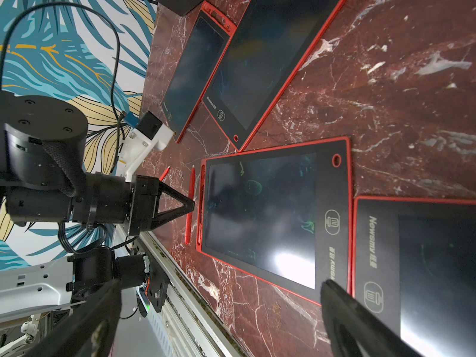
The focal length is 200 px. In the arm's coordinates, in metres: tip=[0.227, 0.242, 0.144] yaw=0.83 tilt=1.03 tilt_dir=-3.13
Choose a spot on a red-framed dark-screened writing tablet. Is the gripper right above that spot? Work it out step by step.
Red-framed dark-screened writing tablet: pixel (274, 196)
Where the gripper would land: (329, 259)
Gap right in the picture ≈ -0.053 m
Gap up in the picture ≈ 0.056 m
Picture right, in the arm's axes = (cos(yaw), sin(yaw)) = (cos(0.83), sin(0.83)) = (0.675, 0.738)
Picture up, in the arm's axes = (-sin(yaw), cos(yaw)) = (-0.738, 0.675)
Move = gap right · picture right + gap up · picture up = -0.053 · (0.675, 0.738) + 0.056 · (-0.738, 0.675) = (-0.077, -0.001) m
Goal = tip + move = (0.227, 0.242) + (-0.077, -0.001) = (0.150, 0.241) m
Length of the move = √((-0.077)² + (-0.001)²) = 0.077 m
Lined up (within 0.02 m)? 0.077 ≥ 0.02, so no
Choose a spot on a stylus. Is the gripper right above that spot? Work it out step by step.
Stylus: pixel (193, 174)
Where the gripper would land: (329, 259)
Gap right in the picture ≈ -0.221 m
Gap up in the picture ≈ 0.108 m
Picture right, in the arm's axes = (cos(yaw), sin(yaw)) = (cos(0.83), sin(0.83)) = (0.675, 0.738)
Picture up, in the arm's axes = (-sin(yaw), cos(yaw)) = (-0.738, 0.675)
Move = gap right · picture right + gap up · picture up = -0.221 · (0.675, 0.738) + 0.108 · (-0.738, 0.675) = (-0.229, -0.090) m
Goal = tip + move = (0.227, 0.242) + (-0.229, -0.090) = (-0.002, 0.152) m
Length of the move = √((-0.229)² + (-0.090)²) = 0.246 m
Lined up (within 0.02 m)? 0.246 ≥ 0.02, so no
